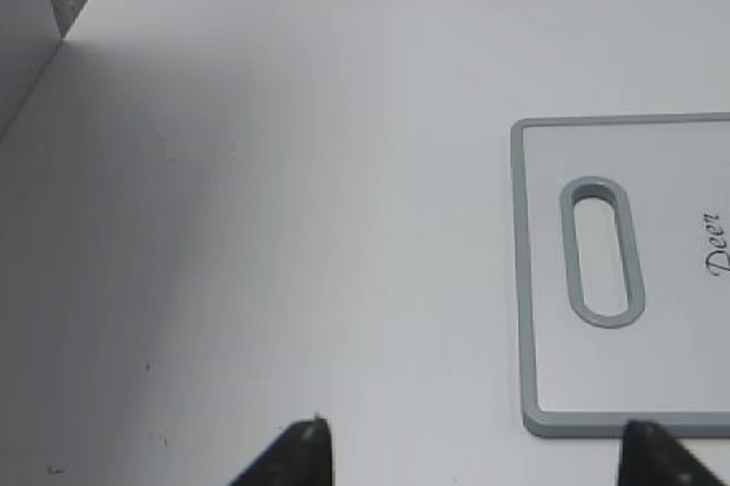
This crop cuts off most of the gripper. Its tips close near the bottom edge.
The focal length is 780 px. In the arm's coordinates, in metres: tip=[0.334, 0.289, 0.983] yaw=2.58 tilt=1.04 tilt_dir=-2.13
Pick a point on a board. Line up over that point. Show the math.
Board: pixel (647, 377)
Spot straight below the gripper: below the image
Gap right in the image ≈ 0.093 m
Gap up in the image ≈ 0.157 m
Image right, in the arm's axes = (cos(yaw), sin(yaw)) = (cos(2.58), sin(2.58)) = (-0.846, 0.533)
Image up, in the arm's axes = (-sin(yaw), cos(yaw)) = (-0.533, -0.846)
Move = gap right · image right + gap up · image up = 0.093 · (-0.846, 0.533) + 0.157 · (-0.533, -0.846) = (-0.162, -0.083) m
Target = tip + move = (0.334, 0.289) + (-0.162, -0.083) = (0.172, 0.206) m
Distance to move = √((-0.162)² + (-0.083)²) = 0.182 m
Already lined up (within 0.02 m)? 0.182 ≥ 0.02, so no
